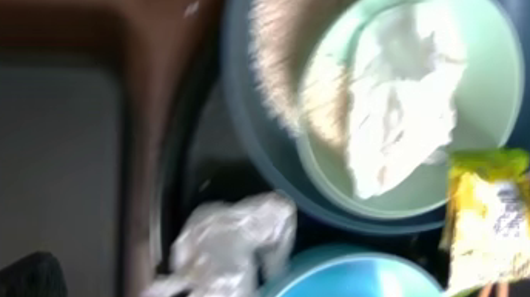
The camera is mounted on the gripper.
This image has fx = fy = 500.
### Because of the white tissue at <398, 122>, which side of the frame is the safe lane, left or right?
Left.

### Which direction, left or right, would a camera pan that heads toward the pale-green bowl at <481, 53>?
Right.

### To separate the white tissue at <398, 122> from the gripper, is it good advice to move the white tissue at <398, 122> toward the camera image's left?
No.

